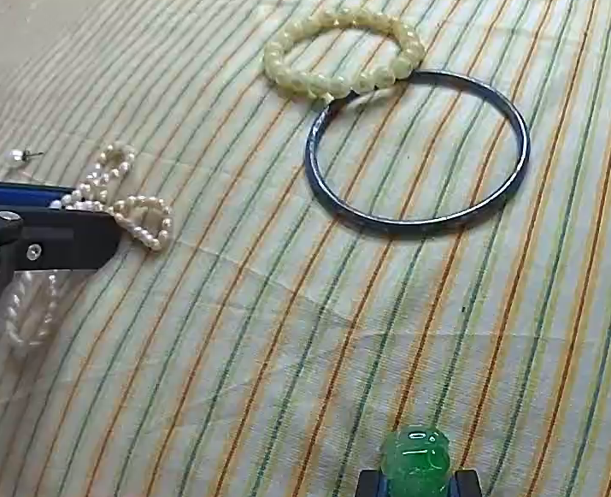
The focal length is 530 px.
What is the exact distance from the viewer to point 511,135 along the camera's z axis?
158 millimetres

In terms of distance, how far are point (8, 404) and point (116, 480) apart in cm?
5.4

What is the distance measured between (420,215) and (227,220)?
5.8 centimetres

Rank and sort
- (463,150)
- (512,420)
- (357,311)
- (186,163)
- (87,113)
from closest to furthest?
(512,420)
(357,311)
(463,150)
(186,163)
(87,113)

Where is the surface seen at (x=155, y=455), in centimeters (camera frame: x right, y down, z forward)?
(-4.2, 5.3, 13.1)

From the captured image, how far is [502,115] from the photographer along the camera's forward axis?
0.536 ft

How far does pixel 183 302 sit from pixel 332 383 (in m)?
0.052

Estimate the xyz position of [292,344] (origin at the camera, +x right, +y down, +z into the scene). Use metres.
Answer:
(-0.004, 0.025, 0.137)

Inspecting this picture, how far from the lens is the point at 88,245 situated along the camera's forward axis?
0.515ft

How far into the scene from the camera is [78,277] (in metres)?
0.167

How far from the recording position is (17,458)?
14.1 centimetres

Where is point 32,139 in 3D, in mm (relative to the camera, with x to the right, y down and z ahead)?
(-127, -54, 217)

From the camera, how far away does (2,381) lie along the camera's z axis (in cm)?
15.7

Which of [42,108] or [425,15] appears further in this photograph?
[42,108]

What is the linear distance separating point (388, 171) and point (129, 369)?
3.80 inches

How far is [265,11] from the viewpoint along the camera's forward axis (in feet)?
0.729

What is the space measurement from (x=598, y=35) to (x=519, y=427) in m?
0.162

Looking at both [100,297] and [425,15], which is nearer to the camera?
[100,297]

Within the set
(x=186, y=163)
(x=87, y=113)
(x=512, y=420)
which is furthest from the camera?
(x=87, y=113)

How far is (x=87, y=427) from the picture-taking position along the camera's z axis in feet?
0.458

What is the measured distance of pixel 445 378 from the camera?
12.4 cm

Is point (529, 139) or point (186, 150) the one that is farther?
point (186, 150)

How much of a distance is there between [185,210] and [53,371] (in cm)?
6.6
